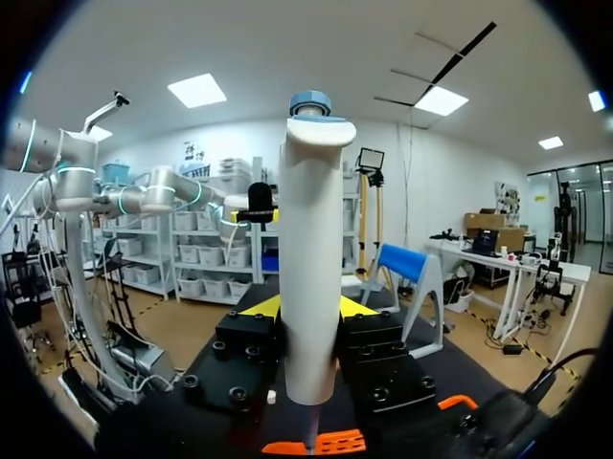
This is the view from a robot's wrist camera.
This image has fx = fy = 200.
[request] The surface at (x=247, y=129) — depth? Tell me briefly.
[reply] Somewhere near 8.7 ft.
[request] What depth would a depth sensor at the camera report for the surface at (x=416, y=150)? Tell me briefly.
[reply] Close to 9.1 ft.
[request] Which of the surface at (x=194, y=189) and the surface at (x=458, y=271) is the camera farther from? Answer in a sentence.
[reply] It would be the surface at (x=458, y=271).
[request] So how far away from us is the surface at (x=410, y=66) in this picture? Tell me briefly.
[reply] Maybe 4.6 ft.
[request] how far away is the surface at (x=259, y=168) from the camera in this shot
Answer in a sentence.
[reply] It's about 7.1 ft away.
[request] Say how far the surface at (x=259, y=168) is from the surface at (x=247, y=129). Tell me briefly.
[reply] About 3.3 ft, straight-line.
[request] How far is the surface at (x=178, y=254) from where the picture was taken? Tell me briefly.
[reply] 8.1 ft.
